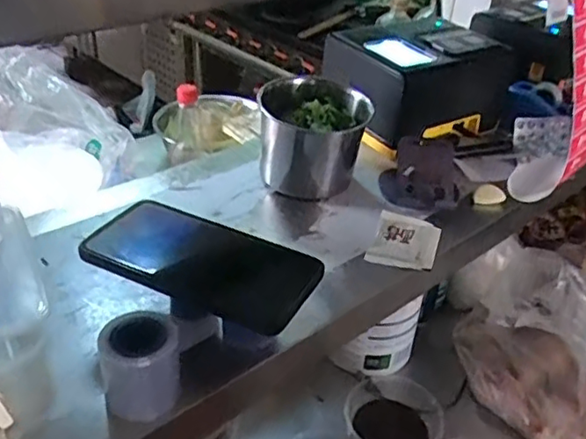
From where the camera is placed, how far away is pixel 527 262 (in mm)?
813

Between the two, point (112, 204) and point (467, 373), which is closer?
point (112, 204)

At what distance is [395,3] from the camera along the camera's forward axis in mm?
1198

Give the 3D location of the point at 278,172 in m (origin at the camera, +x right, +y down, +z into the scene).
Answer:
(-0.014, -0.047, 0.620)

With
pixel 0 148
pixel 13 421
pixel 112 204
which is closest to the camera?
pixel 13 421

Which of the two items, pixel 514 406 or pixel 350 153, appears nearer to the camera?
pixel 350 153

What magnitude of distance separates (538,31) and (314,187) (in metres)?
0.359

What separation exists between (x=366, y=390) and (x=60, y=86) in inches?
24.01

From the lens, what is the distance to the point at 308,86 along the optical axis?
25.08 inches

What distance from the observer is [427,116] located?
0.708 m

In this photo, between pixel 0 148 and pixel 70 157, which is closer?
pixel 0 148

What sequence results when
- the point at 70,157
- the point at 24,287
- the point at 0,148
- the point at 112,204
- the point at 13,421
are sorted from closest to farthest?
the point at 13,421
the point at 24,287
the point at 112,204
the point at 0,148
the point at 70,157

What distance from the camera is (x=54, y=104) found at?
90.9cm

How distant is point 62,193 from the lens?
2.491ft

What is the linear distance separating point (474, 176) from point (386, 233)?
6.34 inches

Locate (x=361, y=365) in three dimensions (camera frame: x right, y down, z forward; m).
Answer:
(0.089, 0.189, 0.798)

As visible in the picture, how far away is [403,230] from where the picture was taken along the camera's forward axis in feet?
1.887

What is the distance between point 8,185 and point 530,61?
2.111 ft

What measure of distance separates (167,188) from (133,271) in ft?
0.675

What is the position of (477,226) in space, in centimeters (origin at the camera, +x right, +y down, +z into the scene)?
(18.4, 0.7, 61.4)

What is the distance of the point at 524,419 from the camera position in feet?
2.437

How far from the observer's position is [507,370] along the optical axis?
2.510 ft

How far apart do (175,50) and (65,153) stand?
1508mm
